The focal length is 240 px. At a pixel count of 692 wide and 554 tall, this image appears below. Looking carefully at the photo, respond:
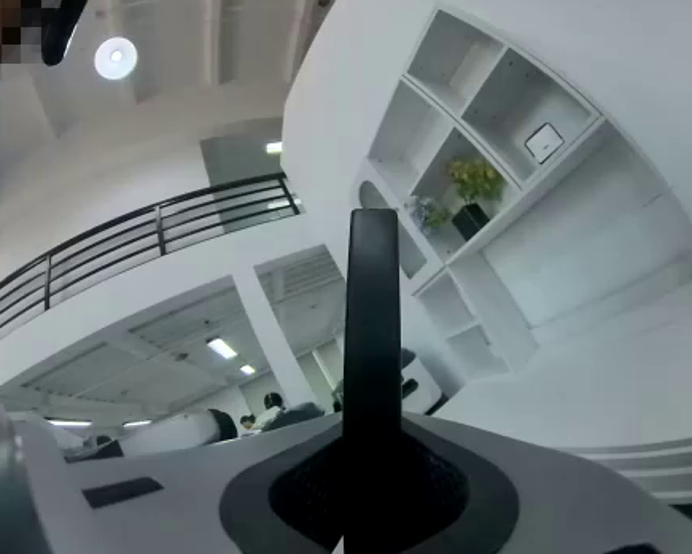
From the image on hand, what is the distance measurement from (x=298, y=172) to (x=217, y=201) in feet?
3.53

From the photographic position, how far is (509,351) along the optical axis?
0.77m

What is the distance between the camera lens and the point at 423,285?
1057 mm

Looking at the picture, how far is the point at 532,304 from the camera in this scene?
0.83 metres

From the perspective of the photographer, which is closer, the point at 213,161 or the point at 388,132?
the point at 388,132

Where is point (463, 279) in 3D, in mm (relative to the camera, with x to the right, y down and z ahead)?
(465, 6, 882)

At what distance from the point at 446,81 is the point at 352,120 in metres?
0.84

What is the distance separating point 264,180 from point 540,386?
11.338ft

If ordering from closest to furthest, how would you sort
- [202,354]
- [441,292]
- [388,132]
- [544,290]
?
1. [544,290]
2. [388,132]
3. [441,292]
4. [202,354]

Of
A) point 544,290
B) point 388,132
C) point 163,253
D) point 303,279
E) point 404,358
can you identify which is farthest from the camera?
point 303,279

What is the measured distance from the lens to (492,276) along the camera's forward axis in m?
0.94

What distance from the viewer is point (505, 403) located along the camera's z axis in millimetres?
608

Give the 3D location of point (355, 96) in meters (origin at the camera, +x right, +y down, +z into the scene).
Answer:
(0.027, -1.193, 1.405)

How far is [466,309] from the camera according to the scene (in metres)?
1.16

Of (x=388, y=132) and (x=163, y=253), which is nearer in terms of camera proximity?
(x=388, y=132)

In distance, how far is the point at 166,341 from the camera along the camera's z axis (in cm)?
310.7

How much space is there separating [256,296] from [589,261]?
2.36 metres

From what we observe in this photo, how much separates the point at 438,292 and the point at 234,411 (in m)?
6.84

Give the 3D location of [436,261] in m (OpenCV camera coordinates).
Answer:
(0.365, -0.064, 0.929)

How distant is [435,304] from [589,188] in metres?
0.82

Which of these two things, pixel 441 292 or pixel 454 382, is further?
pixel 454 382

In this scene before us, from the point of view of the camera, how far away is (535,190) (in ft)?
1.81

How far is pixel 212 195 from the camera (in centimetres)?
290.4
